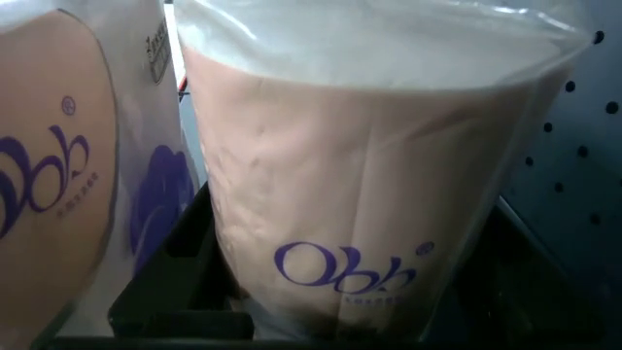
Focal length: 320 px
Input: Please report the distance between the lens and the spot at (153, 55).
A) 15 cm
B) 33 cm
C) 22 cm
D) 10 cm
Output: A
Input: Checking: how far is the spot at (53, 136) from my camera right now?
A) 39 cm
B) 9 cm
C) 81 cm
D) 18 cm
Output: B
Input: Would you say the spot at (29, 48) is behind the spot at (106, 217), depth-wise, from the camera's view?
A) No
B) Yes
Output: A
